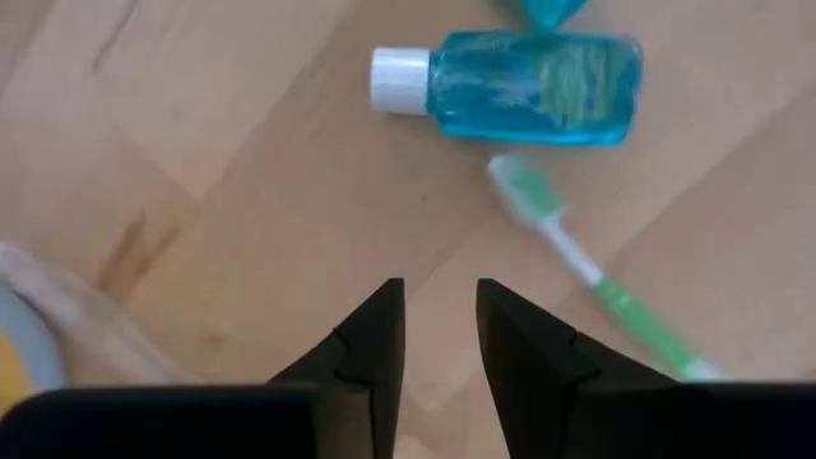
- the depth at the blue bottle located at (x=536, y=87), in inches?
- 5.3 inches
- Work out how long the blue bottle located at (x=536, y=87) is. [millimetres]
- 89 millimetres
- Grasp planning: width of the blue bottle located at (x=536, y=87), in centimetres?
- 3.7 centimetres
